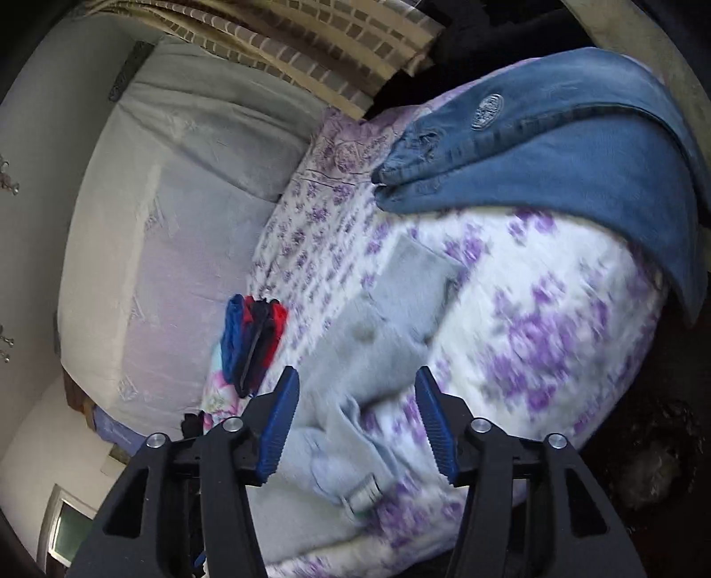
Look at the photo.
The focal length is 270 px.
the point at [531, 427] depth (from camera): 0.11 meters.
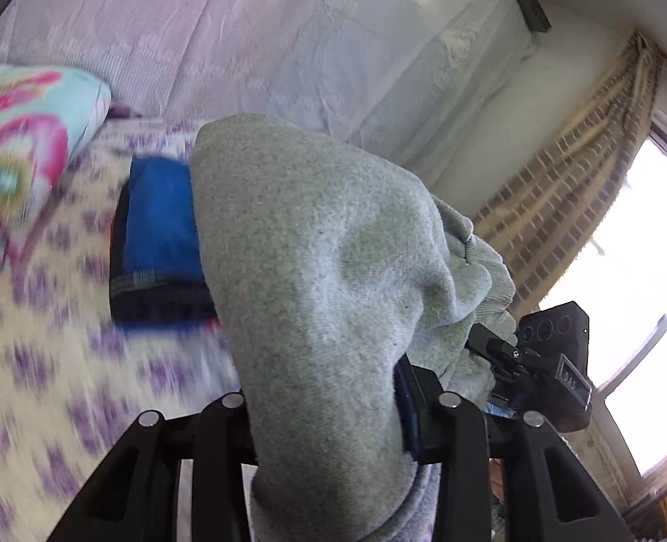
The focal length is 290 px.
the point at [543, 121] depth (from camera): 0.76 meters.
